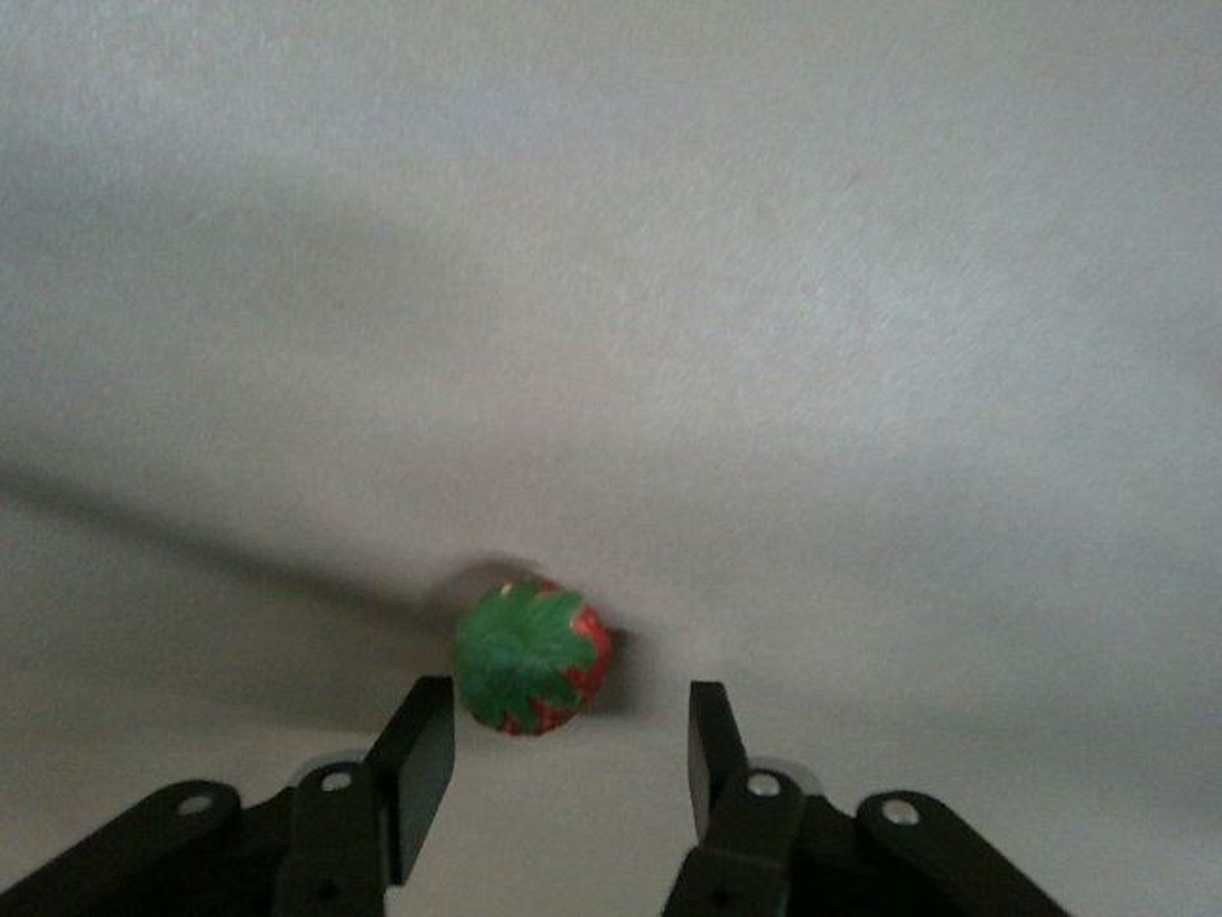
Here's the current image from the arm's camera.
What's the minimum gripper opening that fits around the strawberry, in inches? 1.2
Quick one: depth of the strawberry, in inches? 5.4
